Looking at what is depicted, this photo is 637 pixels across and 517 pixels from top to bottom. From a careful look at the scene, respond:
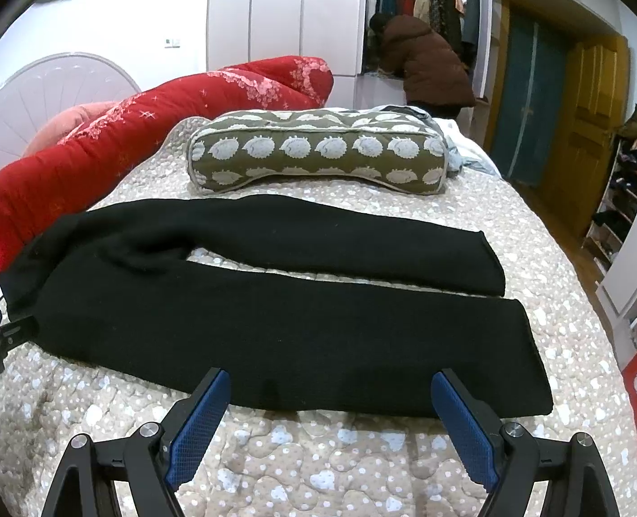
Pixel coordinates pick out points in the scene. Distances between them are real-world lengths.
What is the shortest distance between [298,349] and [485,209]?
1.283 ft

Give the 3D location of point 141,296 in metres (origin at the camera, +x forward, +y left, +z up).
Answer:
(0.210, 0.158, -0.028)

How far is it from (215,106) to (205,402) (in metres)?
0.765

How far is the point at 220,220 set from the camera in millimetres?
291

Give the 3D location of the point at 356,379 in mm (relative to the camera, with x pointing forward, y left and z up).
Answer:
(154, -23, -72)

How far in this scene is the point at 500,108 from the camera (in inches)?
82.13

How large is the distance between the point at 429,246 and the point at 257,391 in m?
0.203

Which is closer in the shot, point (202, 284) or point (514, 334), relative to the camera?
point (514, 334)

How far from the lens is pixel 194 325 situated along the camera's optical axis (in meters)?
0.188

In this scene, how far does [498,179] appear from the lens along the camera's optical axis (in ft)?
1.841

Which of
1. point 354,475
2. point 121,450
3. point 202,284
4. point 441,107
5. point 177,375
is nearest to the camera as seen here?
point 121,450

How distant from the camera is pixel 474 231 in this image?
0.973 feet

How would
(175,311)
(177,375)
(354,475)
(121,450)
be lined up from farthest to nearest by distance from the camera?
(175,311) > (177,375) > (354,475) > (121,450)

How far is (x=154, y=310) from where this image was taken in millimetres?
199

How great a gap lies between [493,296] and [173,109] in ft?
2.344

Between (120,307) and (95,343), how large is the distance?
0.135 feet

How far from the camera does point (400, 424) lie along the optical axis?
139 millimetres

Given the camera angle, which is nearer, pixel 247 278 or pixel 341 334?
pixel 341 334

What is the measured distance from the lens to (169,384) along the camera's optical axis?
0.152 m

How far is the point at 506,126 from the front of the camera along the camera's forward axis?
2230 mm

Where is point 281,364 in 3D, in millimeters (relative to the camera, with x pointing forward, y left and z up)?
(165, 24, -67)

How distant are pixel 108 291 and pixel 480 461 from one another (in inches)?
11.85

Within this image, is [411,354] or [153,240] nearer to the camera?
[411,354]
